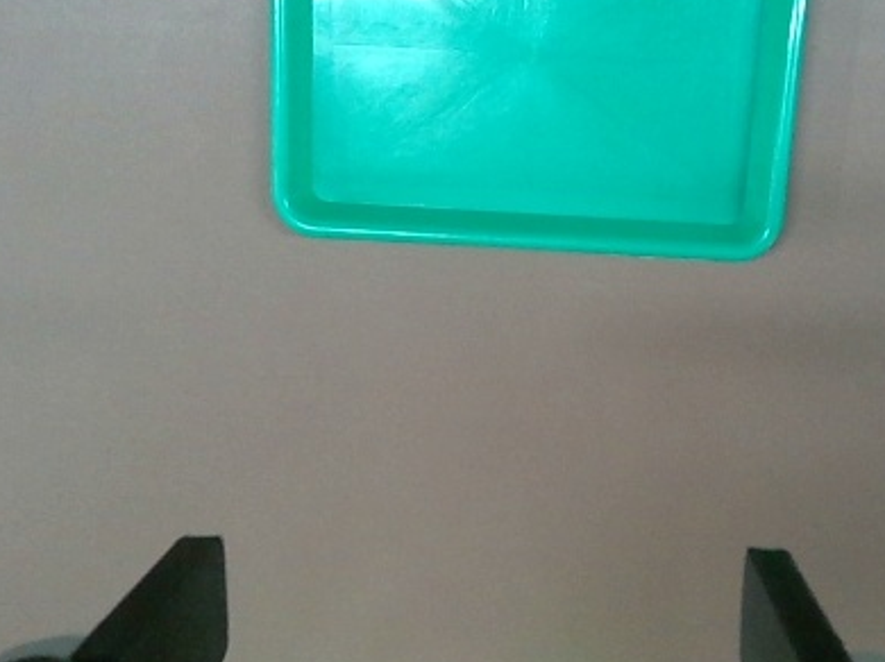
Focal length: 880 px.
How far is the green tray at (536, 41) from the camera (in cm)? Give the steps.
Actual span ≈ 33.3 cm
Edge pixels: (273, 31), (797, 60)
Apparent span = √((797 − 273)² + (60 − 31)²) = 525 px
Depth = focal length × actual span ÷ apparent span = 880 × 33.3 ÷ 525 = 55.8 cm
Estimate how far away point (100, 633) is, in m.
0.117
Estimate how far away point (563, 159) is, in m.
0.595
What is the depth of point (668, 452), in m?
0.642
